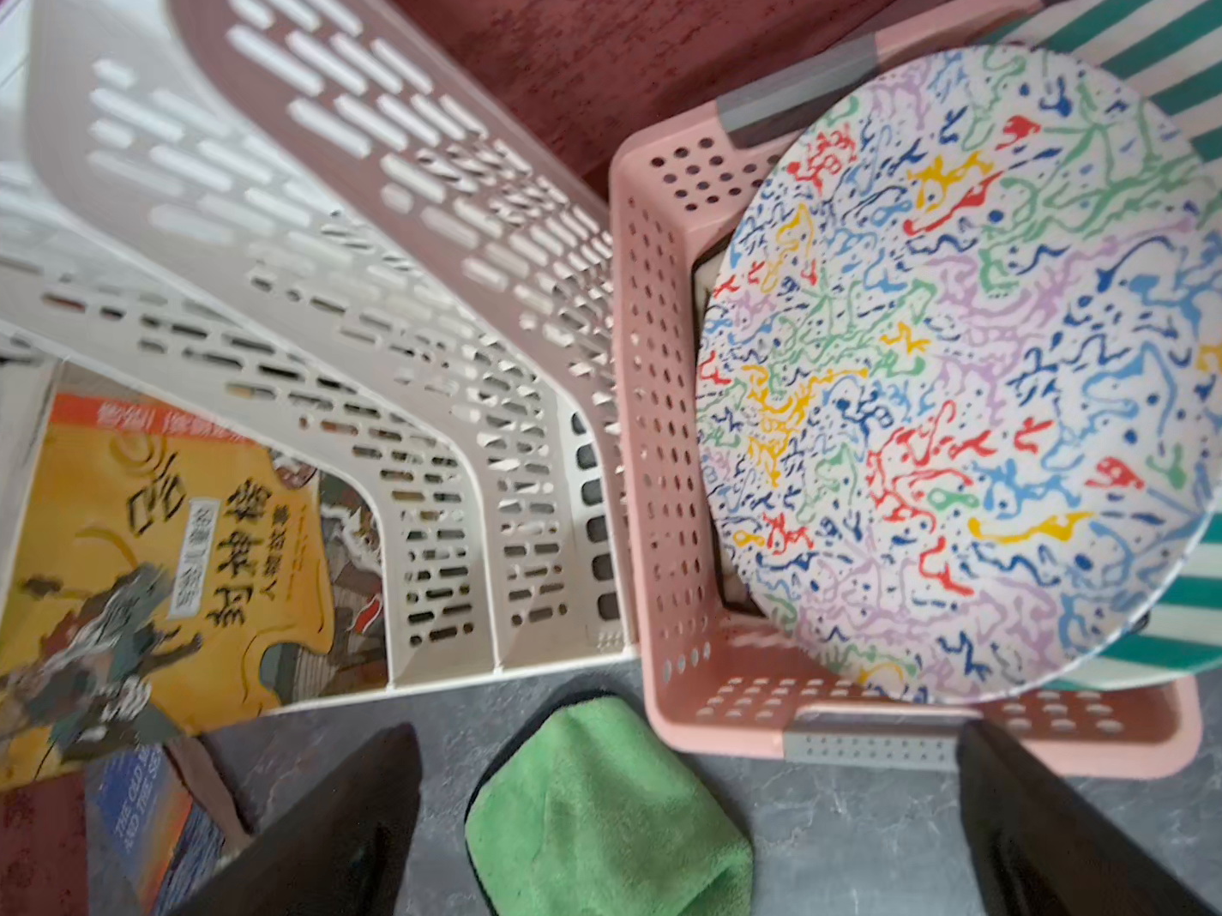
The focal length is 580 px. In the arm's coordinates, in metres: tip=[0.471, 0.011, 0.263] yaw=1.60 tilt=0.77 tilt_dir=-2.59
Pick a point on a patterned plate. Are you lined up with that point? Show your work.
Patterned plate: pixel (977, 340)
Going straight down, the gripper lands at: (862, 624)
Gap right in the picture ~ 0.055 m
Gap up in the picture ~ 0.109 m
Picture right, in the arm's axes = (cos(yaw), sin(yaw)) = (cos(1.60), sin(1.60)) = (-0.029, 1.000)
Picture up, in the arm's axes = (-sin(yaw), cos(yaw)) = (-1.000, -0.029)
Move = gap right * picture right + gap up * picture up = 0.055 * (-0.029, 1.000) + 0.109 * (-1.000, -0.029) = (-0.111, 0.052) m
New position = tip + move = (0.471, 0.011) + (-0.111, 0.052) = (0.360, 0.063) m
Length of the move = sqrt((-0.111)**2 + 0.052**2) = 0.123 m
Lined up (within 0.02 m)? 0.123 >= 0.02, so no
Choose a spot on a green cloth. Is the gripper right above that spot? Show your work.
Green cloth: pixel (611, 858)
Going straight down, the gripper lands at: (862, 624)
Gap right in the picture ~ -0.142 m
Gap up in the picture ~ -0.126 m
Picture right, in the arm's axes = (cos(yaw), sin(yaw)) = (cos(1.60), sin(1.60)) = (-0.029, 1.000)
Picture up, in the arm's axes = (-sin(yaw), cos(yaw)) = (-1.000, -0.029)
Move = gap right * picture right + gap up * picture up = -0.142 * (-0.029, 1.000) + (-0.126) * (-1.000, -0.029) = (0.130, -0.138) m
New position = tip + move = (0.471, 0.011) + (0.130, -0.138) = (0.601, -0.127) m
Length of the move = sqrt(0.130**2 + (-0.138)**2) = 0.190 m
Lined up (within 0.02 m)? 0.190 >= 0.02, so no
